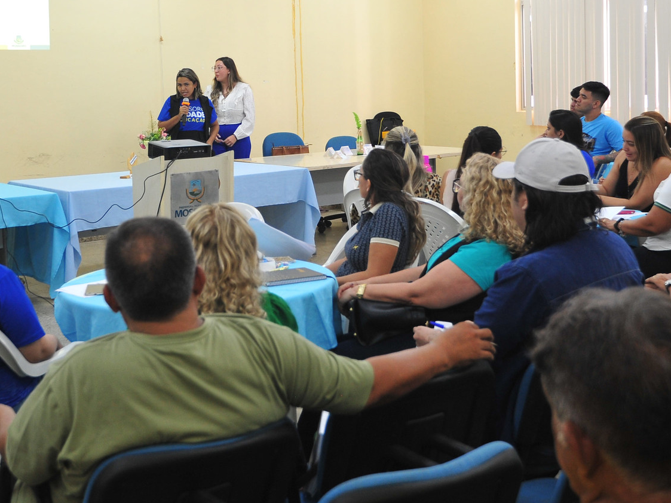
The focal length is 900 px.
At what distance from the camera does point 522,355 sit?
228cm

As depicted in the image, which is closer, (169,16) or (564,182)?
(564,182)

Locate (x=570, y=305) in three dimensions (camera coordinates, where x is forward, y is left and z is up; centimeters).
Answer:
(107, -27, -6)

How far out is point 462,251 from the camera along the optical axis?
276 centimetres

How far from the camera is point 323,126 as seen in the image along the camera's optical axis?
976 centimetres

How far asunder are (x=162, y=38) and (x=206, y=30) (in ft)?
1.62

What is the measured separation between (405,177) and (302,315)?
2.40 ft

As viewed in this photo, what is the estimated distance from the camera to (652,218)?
429cm

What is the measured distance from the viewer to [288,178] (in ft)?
21.4

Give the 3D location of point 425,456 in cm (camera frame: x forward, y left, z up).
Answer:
(195, -19, -43)

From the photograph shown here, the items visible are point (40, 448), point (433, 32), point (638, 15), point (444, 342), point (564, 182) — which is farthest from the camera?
point (433, 32)

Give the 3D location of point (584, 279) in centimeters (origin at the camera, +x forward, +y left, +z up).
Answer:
(230, -61, -7)

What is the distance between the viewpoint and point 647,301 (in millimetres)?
1022

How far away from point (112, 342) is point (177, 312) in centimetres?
13

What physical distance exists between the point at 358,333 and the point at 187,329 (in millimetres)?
1423

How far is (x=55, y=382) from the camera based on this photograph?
5.20ft

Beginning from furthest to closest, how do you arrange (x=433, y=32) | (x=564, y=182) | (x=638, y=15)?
1. (x=433, y=32)
2. (x=638, y=15)
3. (x=564, y=182)

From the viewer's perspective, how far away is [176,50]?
8585 mm

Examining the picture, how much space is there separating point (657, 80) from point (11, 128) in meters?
5.83

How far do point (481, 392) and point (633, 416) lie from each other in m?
1.02

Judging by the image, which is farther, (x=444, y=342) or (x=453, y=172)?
(x=453, y=172)

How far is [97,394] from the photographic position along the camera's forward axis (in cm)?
156

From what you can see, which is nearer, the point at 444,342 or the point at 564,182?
the point at 444,342
